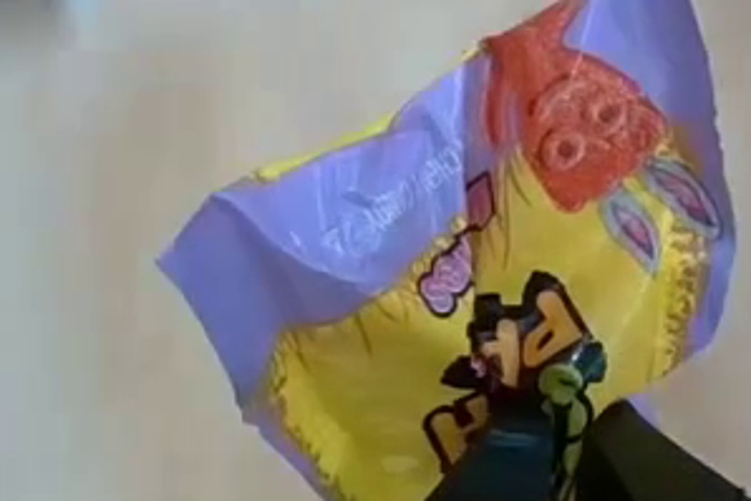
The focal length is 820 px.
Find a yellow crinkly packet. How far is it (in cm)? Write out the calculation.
Location: (480, 250)
Edge pixels: (237, 405), (717, 132)
Apparent size = sqrt((717 - 237)**2 + (405 - 132)**2) = 552 px
Real size ~ 7.2 cm
Depth = focal length * real size / apparent size = 820 * 7.2 / 552 = 10.7 cm
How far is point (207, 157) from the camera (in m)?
0.214
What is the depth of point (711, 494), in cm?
7.5
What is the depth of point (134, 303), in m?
0.211
